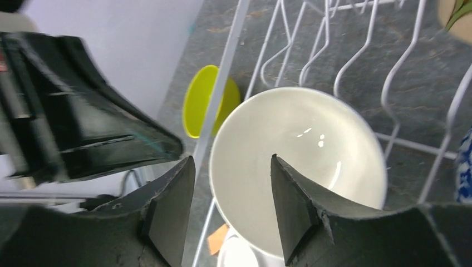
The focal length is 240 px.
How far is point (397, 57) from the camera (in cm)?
20.6
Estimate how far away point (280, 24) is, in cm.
33.0
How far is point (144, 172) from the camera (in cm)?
60.5
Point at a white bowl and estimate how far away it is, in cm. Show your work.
Pixel: (292, 122)
Edges: (216, 202), (368, 127)
Size in pixels = √((368 − 216)² + (202 − 127)²) = 169 px
True size ≈ 11.7 cm
Distance from the camera = focal length × true size / size in pixels = 240 × 11.7 / 169 = 16.6 cm
